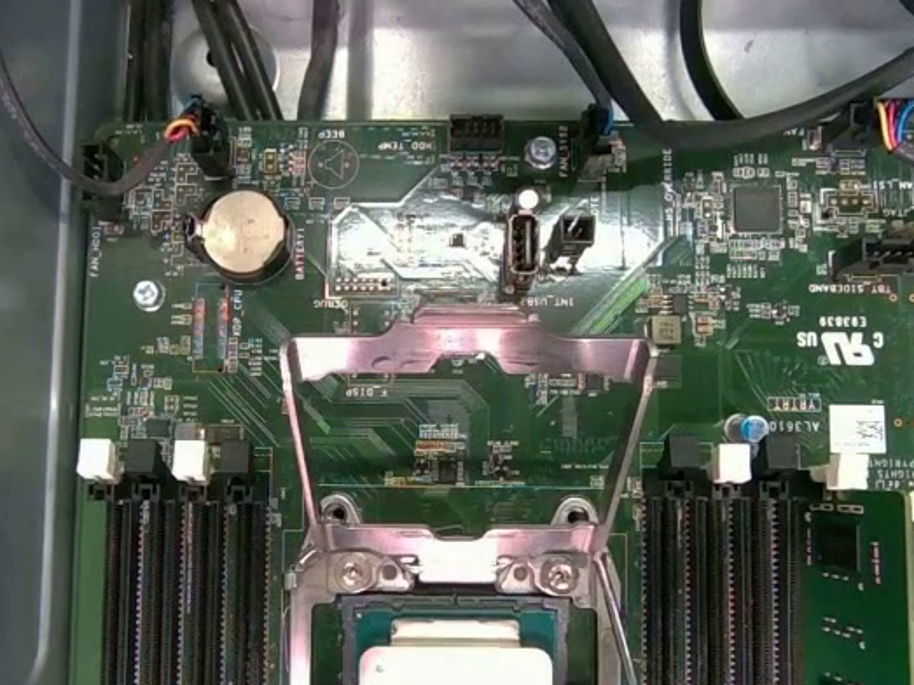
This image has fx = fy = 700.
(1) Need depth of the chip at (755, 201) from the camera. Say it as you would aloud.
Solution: seven inches
